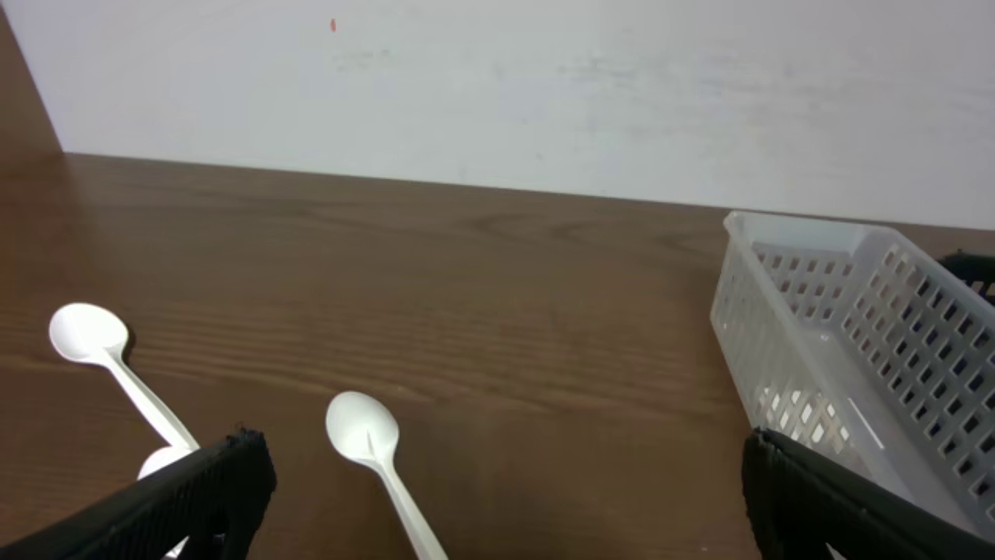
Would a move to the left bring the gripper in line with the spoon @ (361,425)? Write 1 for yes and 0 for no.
1

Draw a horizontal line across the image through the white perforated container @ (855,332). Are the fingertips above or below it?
below

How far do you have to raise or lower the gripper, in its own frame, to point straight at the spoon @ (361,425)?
down by 13.2 centimetres

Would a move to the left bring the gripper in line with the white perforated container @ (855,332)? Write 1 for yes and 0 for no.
0

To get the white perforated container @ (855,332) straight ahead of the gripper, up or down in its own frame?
down

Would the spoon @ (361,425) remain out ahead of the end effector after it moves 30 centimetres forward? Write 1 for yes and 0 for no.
0

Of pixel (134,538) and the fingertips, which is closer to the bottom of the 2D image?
pixel (134,538)

